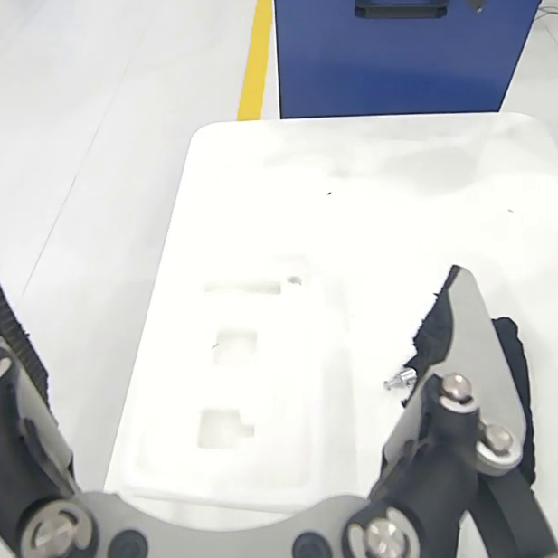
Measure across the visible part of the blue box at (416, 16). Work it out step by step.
True size ≈ 40.5 cm
Opposite edges: (276, 24), (536, 10)
Size in pixels = √((536 - 276)² + (24 - 10)²) = 260 px
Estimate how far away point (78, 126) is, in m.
1.905
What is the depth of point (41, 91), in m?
2.119
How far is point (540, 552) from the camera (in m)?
0.063
